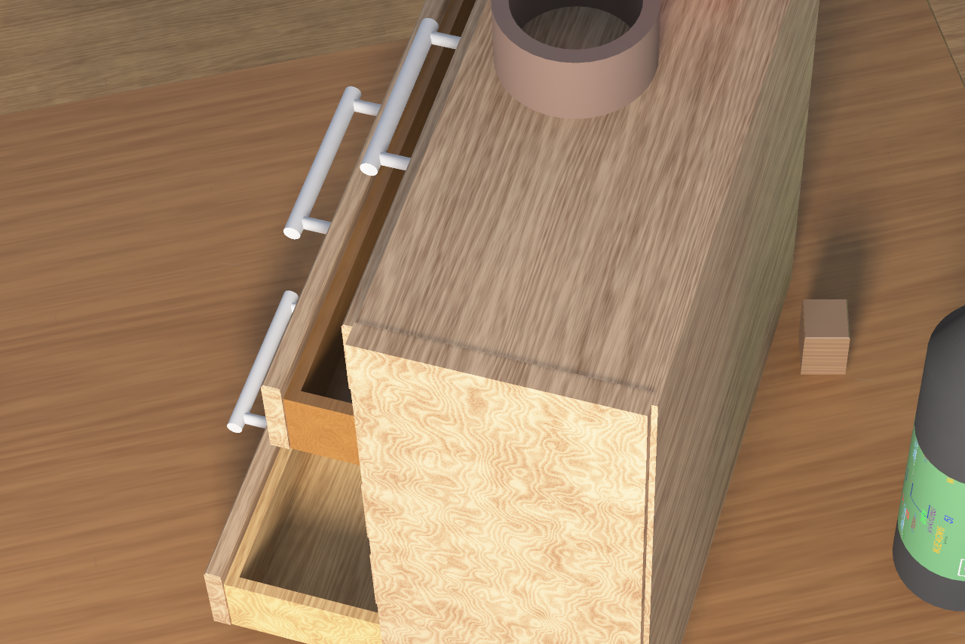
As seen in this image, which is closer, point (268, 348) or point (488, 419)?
point (488, 419)

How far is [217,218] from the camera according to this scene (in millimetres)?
2052

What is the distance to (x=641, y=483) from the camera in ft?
4.88

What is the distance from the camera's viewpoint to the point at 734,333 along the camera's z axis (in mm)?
1717

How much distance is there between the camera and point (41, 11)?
3191 mm

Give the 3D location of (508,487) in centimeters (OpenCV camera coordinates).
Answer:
(1.5, 9.3, 153.3)

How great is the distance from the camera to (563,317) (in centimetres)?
147.2

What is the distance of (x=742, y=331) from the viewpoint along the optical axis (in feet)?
5.76

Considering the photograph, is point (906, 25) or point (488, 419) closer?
point (488, 419)

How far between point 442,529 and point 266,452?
0.27m

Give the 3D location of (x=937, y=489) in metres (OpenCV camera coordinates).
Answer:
(0.288, 0.106, 1.735)

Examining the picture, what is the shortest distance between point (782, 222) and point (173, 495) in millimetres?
462

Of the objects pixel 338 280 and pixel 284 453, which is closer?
pixel 338 280

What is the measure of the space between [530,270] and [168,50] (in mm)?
1725

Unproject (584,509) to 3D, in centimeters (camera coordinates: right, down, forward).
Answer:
(5.7, 10.4, 152.7)

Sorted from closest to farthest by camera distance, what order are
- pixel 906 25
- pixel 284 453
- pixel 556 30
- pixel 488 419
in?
pixel 488 419 < pixel 556 30 < pixel 284 453 < pixel 906 25

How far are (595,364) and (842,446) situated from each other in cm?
50.5

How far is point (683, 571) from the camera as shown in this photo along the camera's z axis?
68.46 inches

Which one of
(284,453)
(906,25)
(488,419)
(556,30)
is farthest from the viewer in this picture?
(906,25)

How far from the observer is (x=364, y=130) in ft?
6.88

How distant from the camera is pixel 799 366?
6.420 ft

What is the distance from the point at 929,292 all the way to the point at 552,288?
1.912 feet

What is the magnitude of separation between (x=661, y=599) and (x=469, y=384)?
0.26 meters
